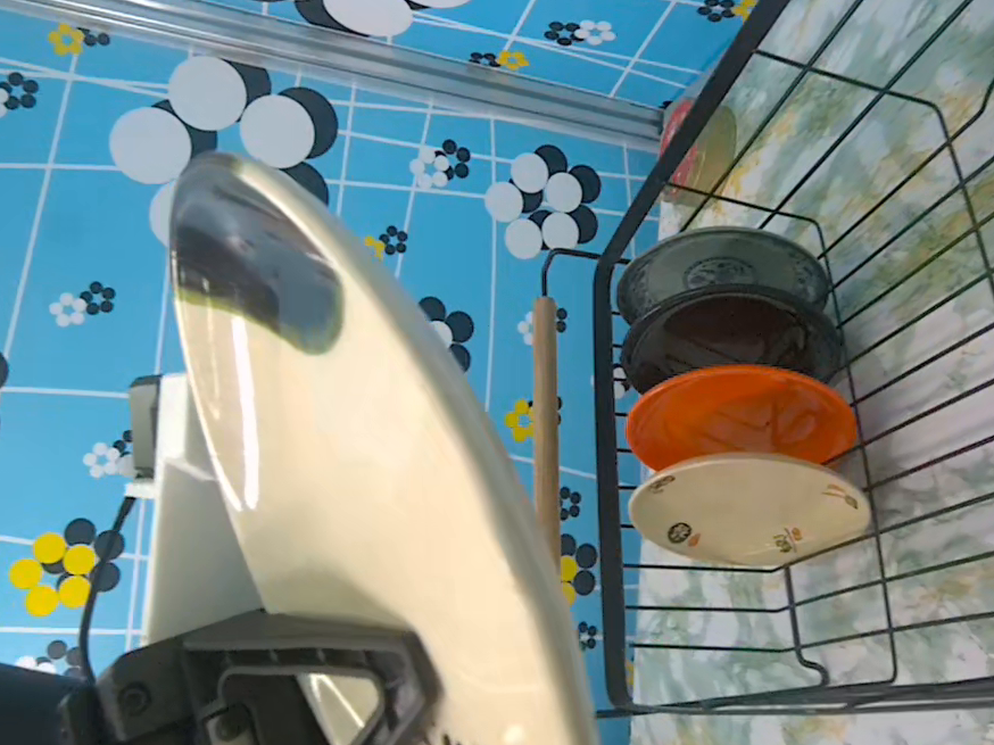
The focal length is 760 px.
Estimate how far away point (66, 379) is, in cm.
76.7
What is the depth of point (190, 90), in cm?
82.4
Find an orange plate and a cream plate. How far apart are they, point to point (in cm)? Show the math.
Orange plate: at (765, 410), depth ≈ 49.6 cm
Cream plate: at (356, 457), depth ≈ 16.0 cm
Difference across the image ≈ 17.7 cm
Depth difference = 49.6 − 16.0 = 33.6 cm
Distance = √(difference across the image² + depth difference²) = √(17.7² + 33.6²) = 38.0 cm
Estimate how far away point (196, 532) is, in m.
0.22
